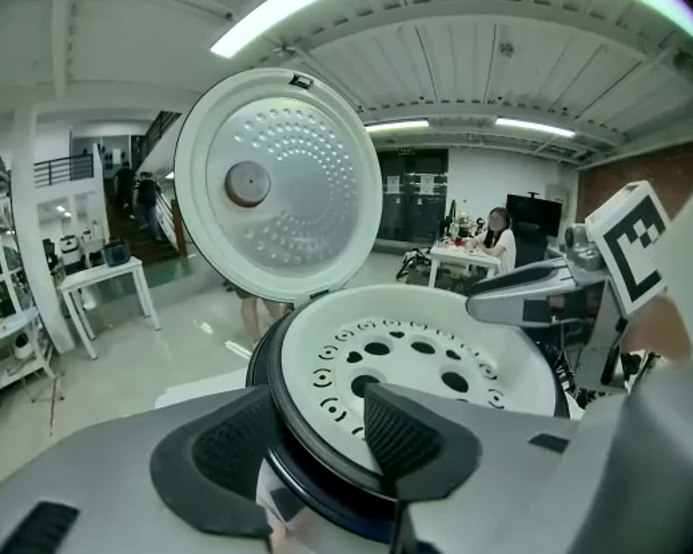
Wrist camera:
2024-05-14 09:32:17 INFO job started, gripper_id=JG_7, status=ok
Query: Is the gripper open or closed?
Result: It is open.
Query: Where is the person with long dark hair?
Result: The person is sitting next to a white table in the background.
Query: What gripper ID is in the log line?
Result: JG_7
Query: Report the depth value at the spot at pixel 343,143. A rough figure will do.
Result: About 24 centimetres
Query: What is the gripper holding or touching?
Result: The gripper's jaws are at the rim of the round white cooker-like pot.
